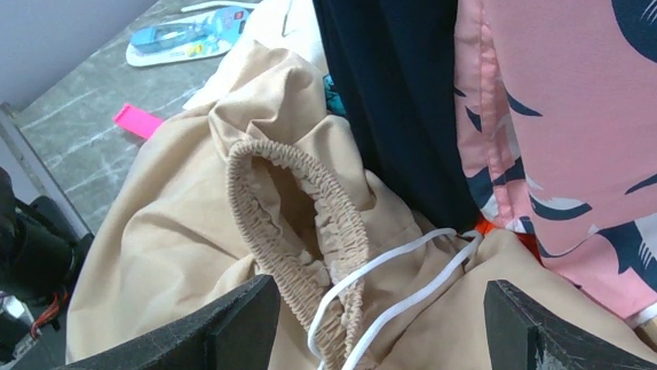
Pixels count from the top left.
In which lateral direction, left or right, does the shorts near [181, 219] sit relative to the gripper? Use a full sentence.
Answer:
From the hand's current position, the shorts near [181, 219] is to the left.
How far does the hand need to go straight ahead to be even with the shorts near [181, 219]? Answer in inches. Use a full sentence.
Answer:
Only counting the approach direction, the shorts near [181, 219] is forward of the fingertip plane by 8 inches.
